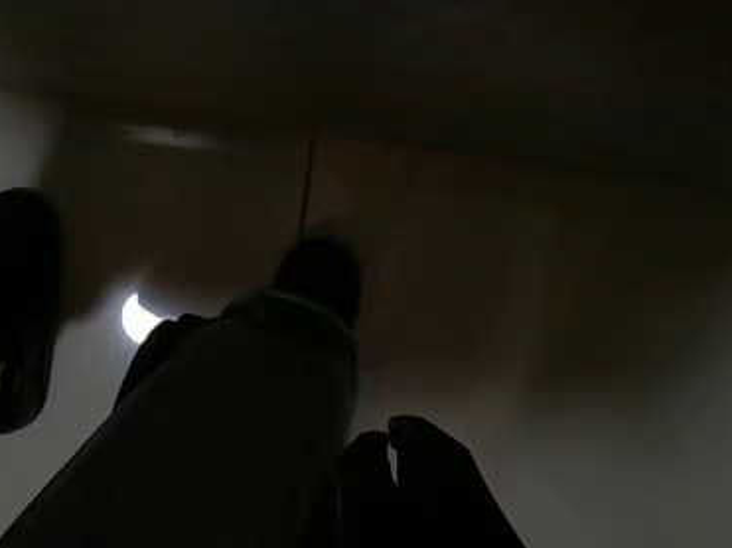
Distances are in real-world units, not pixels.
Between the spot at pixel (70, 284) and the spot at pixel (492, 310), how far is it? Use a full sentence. In the real scene, the spot at pixel (492, 310) and the spot at pixel (70, 284) are separated by 32.6 centimeters, point to point.
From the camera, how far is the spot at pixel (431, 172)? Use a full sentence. The spot at pixel (431, 172) is at a depth of 59.6 centimeters.
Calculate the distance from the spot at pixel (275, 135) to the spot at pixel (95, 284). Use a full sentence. From the spot at pixel (275, 135) to the spot at pixel (95, 284) it is 18.0 centimeters.
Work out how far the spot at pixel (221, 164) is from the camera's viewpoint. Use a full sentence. From where the picture was taken, the spot at pixel (221, 164) is about 59.7 centimeters away.
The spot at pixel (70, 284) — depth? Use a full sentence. From where the picture was taken, the spot at pixel (70, 284) is about 60.7 centimeters away.
